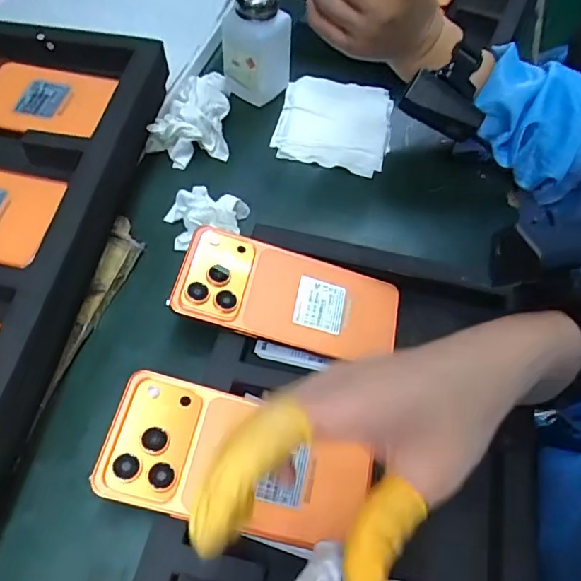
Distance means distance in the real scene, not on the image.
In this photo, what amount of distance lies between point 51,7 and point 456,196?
0.544 meters

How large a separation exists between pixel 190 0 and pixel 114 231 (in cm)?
33.1

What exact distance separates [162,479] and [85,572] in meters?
0.080

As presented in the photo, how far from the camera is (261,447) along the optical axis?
0.183m

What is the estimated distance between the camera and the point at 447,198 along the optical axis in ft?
1.595

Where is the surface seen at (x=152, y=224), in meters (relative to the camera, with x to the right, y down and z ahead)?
(-0.120, -0.058, 0.448)

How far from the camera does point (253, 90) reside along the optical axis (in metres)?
0.501

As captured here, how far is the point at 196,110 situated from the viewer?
0.470 meters

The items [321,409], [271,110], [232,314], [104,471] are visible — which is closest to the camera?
[321,409]

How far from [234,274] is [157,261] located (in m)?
0.094

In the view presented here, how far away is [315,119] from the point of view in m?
0.507

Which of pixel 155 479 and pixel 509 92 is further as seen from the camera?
pixel 509 92

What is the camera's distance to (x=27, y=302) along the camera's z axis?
33.8 cm

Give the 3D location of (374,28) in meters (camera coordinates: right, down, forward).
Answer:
(0.066, -0.204, 0.401)

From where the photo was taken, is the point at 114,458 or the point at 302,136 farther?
the point at 302,136

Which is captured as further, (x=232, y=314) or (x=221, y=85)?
(x=221, y=85)

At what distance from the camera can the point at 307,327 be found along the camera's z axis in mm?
371

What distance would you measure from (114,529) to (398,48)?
0.417 m

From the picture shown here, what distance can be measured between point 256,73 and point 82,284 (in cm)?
25.3

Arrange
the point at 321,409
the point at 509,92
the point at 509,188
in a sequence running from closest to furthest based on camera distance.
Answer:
the point at 321,409
the point at 509,92
the point at 509,188

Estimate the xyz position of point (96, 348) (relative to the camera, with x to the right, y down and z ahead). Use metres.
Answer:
(-0.147, 0.044, 0.389)

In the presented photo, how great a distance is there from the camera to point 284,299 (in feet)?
1.237

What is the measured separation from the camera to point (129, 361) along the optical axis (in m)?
0.392
